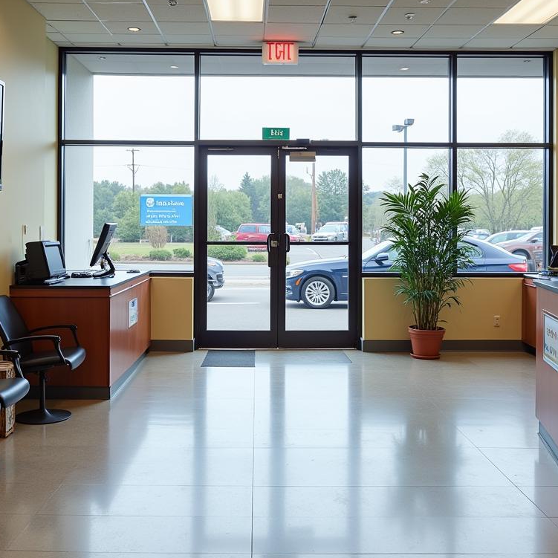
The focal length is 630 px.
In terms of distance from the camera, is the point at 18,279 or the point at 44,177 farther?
the point at 44,177

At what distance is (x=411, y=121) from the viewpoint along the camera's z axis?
25.4ft

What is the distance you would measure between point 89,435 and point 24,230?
2.30 metres

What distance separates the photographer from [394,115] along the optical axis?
7.71m

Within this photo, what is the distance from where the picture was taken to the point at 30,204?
236 inches

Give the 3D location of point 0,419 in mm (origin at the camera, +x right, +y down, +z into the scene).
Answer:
(-1944, 977, 4386)

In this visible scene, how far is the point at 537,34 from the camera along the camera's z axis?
269 inches

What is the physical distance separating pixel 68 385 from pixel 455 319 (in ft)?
15.3

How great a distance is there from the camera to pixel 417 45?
735 cm

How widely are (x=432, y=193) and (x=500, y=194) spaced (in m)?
1.14

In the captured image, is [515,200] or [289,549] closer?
[289,549]

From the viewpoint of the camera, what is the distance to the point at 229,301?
25.6ft

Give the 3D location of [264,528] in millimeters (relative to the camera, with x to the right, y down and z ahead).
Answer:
(-75, 1210, 3137)

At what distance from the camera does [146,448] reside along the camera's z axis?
423 cm

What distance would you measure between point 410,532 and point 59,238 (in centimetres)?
574

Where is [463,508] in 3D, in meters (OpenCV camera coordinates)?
(0.96, 1.20, 3.41)

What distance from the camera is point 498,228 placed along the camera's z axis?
307 inches

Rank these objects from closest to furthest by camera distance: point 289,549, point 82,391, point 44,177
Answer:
point 289,549 → point 82,391 → point 44,177

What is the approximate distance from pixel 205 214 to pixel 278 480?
4.45m

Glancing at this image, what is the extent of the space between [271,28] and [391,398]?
13.1 feet

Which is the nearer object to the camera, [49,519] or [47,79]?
[49,519]

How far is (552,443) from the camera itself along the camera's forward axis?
4285mm

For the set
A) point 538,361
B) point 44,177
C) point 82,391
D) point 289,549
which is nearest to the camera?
point 289,549
